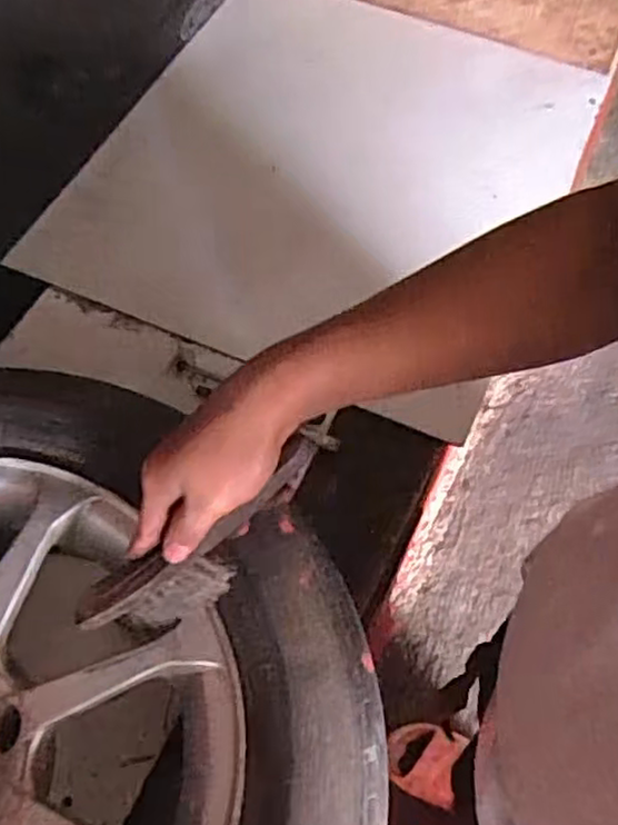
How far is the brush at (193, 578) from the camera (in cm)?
47.7
